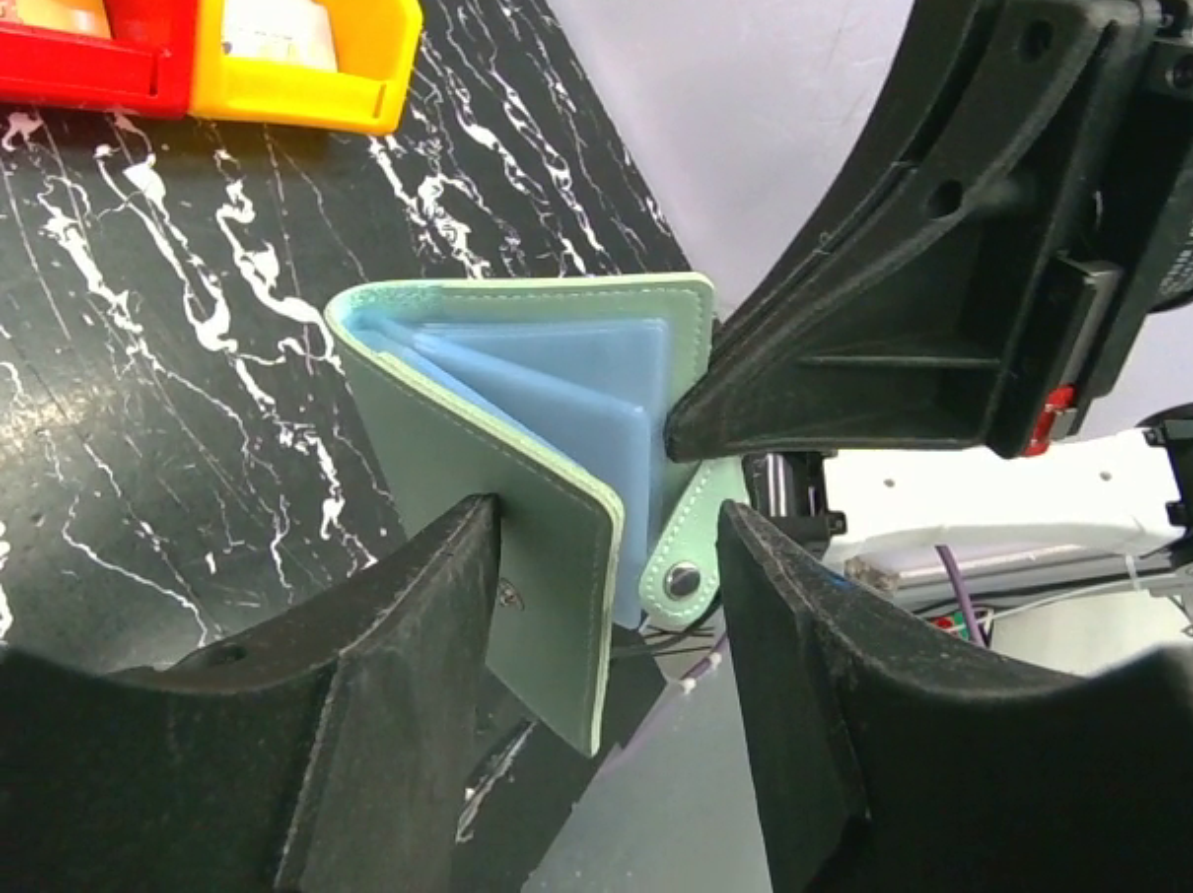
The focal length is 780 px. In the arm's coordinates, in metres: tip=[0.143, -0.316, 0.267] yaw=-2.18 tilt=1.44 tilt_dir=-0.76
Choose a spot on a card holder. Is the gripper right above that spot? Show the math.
Card holder: at (527, 391)
Going straight down, the gripper lands at: (122, 675)
Offset right in the image ≈ -0.012 m (as if seen from straight overhead; perspective puts the point's pixel right of the landing spot)
Offset up in the image ≈ 0.028 m
Image right, in the arm's axes = (cos(yaw), sin(yaw)) = (cos(-2.18), sin(-2.18)) = (-0.572, -0.820)
Image up, in the arm's axes = (-sin(yaw), cos(yaw)) = (0.820, -0.572)
Move = offset right · image right + offset up · image up = -0.012 · (-0.572, -0.820) + 0.028 · (0.820, -0.572) = (0.030, -0.006) m
Target = tip + move = (0.143, -0.316) + (0.030, -0.006) = (0.173, -0.322) m
Distance to move = √(0.030² + (-0.006)²) = 0.031 m
Lined up (within 0.02 m)? 0.031 ≥ 0.02, so no
